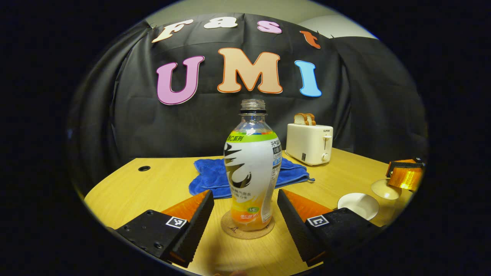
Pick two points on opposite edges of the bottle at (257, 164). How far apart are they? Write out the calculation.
Actual size ≈ 5.2 cm
Edges: (225, 166), (281, 163)
Apparent size = sqrt((281 - 225)^2 + (166 - 163)^2) = 56 px
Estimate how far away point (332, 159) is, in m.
0.447
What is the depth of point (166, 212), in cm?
7.6
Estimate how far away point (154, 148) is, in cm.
52.4
